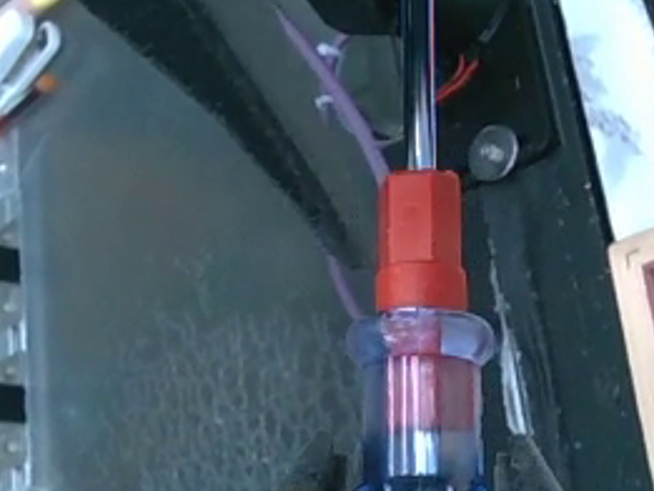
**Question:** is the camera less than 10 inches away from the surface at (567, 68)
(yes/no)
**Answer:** no

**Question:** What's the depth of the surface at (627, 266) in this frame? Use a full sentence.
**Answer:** Looking through the camera, the surface at (627, 266) is about 16.7 inches away.

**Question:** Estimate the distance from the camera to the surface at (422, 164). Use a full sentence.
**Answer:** Judging by eye, the surface at (422, 164) is 5.9 inches from the camera.

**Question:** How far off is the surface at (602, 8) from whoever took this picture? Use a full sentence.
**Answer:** The distance from the camera to the surface at (602, 8) is 19.2 inches.

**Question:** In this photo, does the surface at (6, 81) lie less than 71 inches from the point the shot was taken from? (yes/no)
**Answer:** yes

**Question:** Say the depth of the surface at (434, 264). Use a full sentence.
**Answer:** The surface at (434, 264) has a depth from the camera of 5.4 inches.

